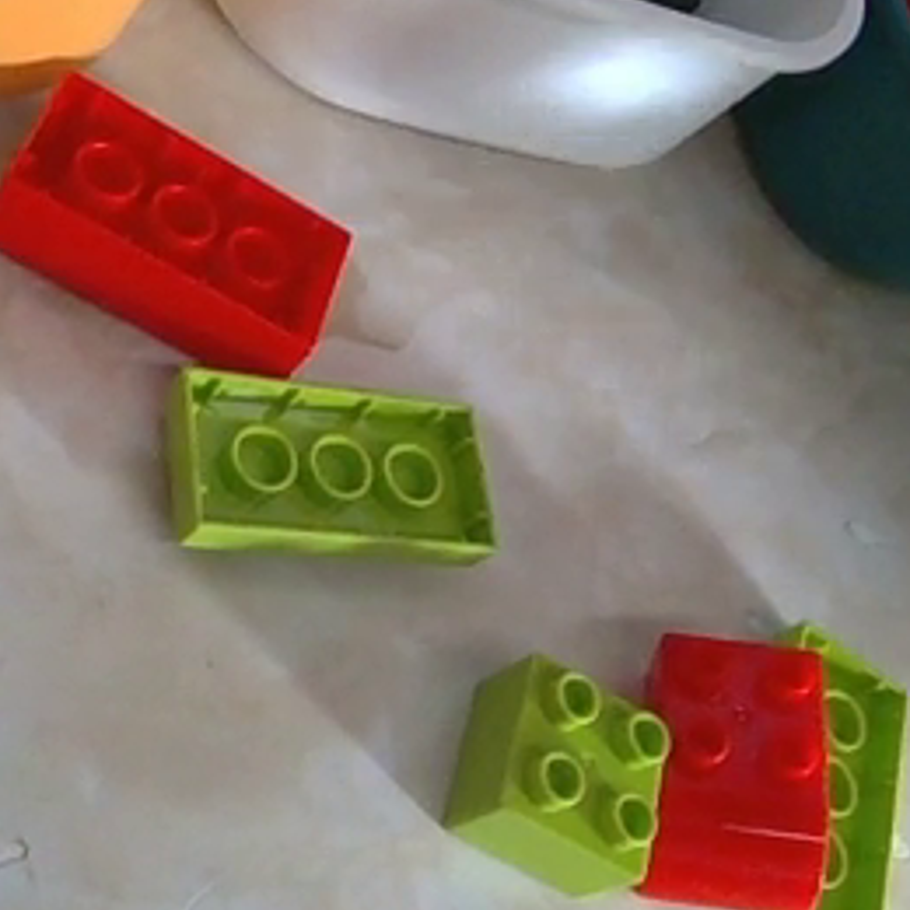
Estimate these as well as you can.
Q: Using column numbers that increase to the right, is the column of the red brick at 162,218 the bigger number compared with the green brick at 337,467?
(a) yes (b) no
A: b
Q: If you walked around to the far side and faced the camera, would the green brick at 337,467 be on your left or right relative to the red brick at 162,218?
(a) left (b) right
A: a
